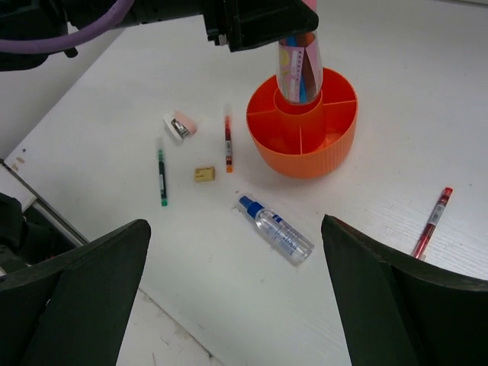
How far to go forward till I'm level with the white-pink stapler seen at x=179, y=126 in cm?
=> 35.0 centimetres
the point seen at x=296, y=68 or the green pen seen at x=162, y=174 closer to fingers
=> the point seen at x=296, y=68
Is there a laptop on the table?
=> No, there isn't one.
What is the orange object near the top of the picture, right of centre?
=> It is a round orange container with open compartments.
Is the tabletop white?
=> Yes, the tabletop is white.
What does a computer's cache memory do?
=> It keeps frequently used data close to the processor so it can be reached quickly.
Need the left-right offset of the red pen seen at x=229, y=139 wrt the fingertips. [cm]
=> 2.2 centimetres to the left
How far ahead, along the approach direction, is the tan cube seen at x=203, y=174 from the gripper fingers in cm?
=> 25.5 centimetres
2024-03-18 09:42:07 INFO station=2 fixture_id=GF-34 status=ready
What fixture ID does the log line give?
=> GF-34
